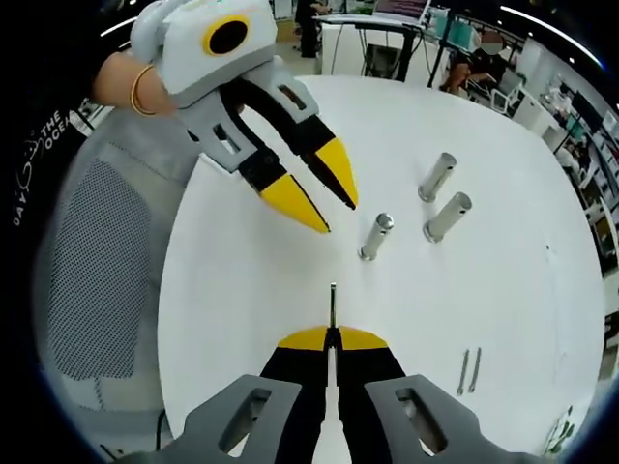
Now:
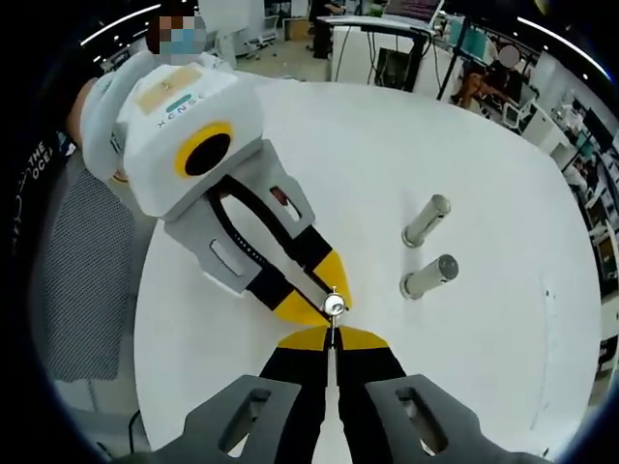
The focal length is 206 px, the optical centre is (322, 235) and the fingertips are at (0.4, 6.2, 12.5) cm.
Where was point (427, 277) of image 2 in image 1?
[446, 218]
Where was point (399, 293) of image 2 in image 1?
[423, 236]
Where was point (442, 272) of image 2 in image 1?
[460, 204]
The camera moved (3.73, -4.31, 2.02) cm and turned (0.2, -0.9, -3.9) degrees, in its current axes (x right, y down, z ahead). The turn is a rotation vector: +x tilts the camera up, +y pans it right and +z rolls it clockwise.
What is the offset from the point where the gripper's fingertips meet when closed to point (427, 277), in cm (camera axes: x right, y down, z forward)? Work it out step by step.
Same point in image 1: (446, 218)
Lens distortion: too large to triangulate
Depth ≈ 13.9 cm
Right of the camera ≈ 8.0 cm
Down from the camera ≈ 3.2 cm
Offset = (right, down, depth) - fingertips = (8.0, 3.2, 13.9) - (0.4, 6.2, 12.5) = (7.6, -3.0, 1.4) cm
Between the fingers? no
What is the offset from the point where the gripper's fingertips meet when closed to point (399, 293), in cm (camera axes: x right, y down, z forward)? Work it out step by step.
Same point in image 1: (423, 236)
Lens distortion: too large to triangulate
Depth ≈ 17.9 cm
Right of the camera ≈ 7.3 cm
Down from the camera ≈ 5.4 cm
Offset = (right, down, depth) - fingertips = (7.3, 5.4, 17.9) - (0.4, 6.2, 12.5) = (6.9, -0.8, 5.4) cm
Between the fingers? no
